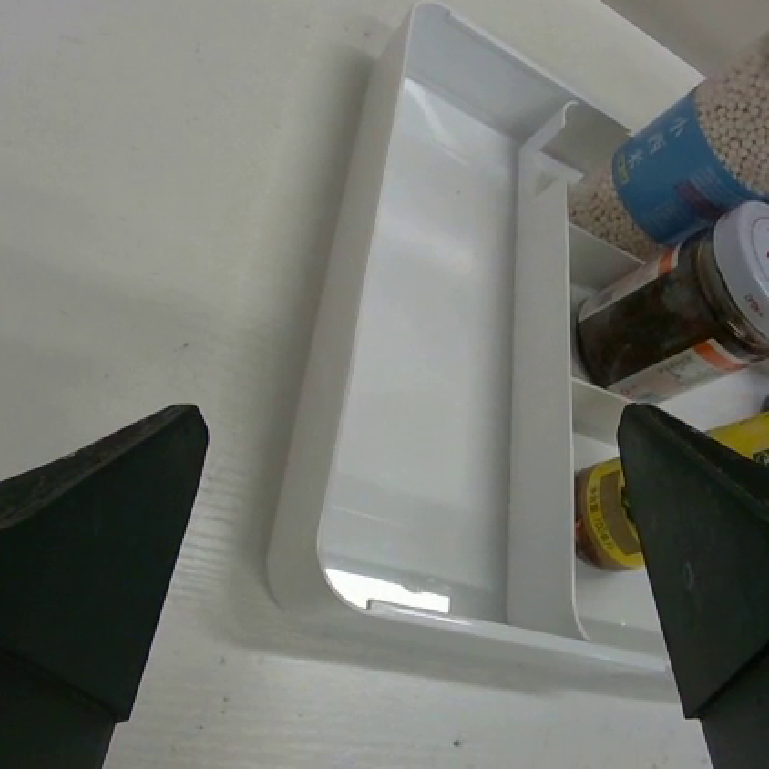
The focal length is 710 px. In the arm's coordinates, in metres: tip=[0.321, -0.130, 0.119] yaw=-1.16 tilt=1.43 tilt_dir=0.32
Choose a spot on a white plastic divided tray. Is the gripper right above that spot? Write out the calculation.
White plastic divided tray: at (447, 423)
Going straight down, the gripper lands at: (234, 534)
Error right in the image ≈ 0.079 m
Error up in the image ≈ 0.055 m
Image right, in the arm's axes = (cos(yaw), sin(yaw)) = (cos(-1.16), sin(-1.16)) = (0.399, -0.917)
Image up, in the arm's axes = (-sin(yaw), cos(yaw)) = (0.917, 0.399)
Move = error right × image right + error up × image up = 0.079 × (0.399, -0.917) + 0.055 × (0.917, 0.399) = (0.082, -0.050) m
Goal = tip + move = (0.321, -0.130) + (0.082, -0.050) = (0.403, -0.180) m
Length of the move = √(0.082² + (-0.050)²) = 0.096 m
Lined up (within 0.02 m)? 0.096 ≥ 0.02, so no
